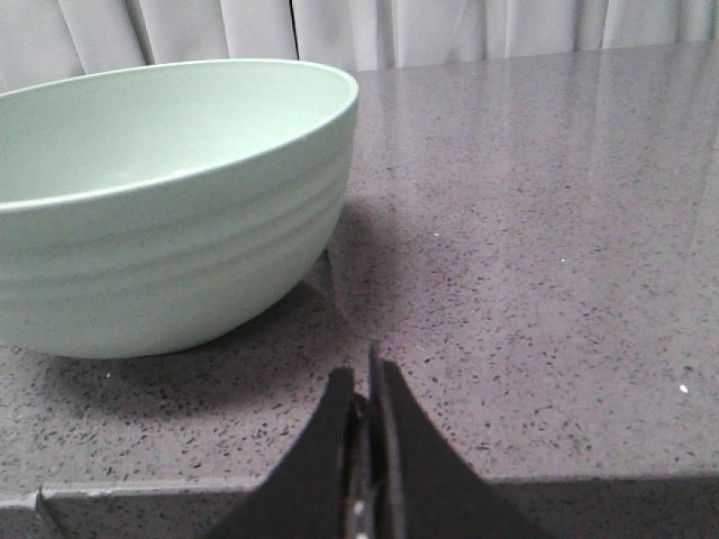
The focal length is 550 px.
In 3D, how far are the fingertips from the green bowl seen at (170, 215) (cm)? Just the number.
8
